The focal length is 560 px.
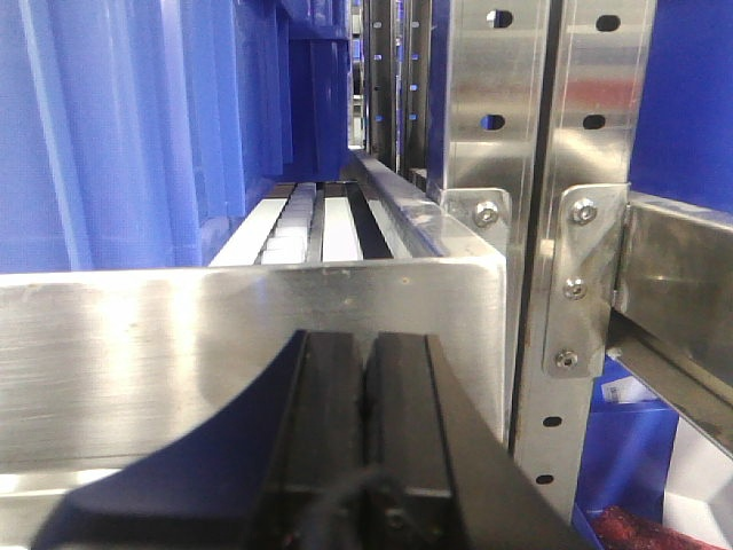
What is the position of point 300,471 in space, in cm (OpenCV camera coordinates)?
(-0.7, 2.8, 7.3)

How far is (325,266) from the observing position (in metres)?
0.170

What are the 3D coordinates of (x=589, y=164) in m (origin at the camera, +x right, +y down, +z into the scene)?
(0.126, -0.045, 0.303)

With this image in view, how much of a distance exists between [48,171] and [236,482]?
0.152 meters

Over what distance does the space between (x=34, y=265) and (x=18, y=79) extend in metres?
0.062

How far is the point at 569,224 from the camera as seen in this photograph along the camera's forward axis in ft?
1.033

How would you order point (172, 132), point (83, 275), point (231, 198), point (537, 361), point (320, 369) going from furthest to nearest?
point (537, 361) → point (231, 198) → point (172, 132) → point (83, 275) → point (320, 369)

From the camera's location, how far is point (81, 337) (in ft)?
0.559

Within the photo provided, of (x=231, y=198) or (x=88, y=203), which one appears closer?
(x=88, y=203)

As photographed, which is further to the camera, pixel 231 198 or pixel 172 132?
pixel 231 198

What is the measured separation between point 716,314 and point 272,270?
0.214 metres

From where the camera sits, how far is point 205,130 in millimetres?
260

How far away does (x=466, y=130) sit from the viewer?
0.290 meters

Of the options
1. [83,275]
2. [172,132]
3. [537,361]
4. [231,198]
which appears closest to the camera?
[83,275]

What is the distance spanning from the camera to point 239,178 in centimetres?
28.4

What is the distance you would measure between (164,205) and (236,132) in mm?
91

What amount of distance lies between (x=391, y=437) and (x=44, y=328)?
5.16 inches

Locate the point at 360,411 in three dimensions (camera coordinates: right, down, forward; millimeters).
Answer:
(1, 25, 89)

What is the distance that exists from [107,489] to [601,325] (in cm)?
33.0

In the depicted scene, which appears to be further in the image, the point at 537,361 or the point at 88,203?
the point at 537,361

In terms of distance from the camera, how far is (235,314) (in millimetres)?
159

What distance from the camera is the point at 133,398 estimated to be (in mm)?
175

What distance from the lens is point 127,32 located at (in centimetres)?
17.1
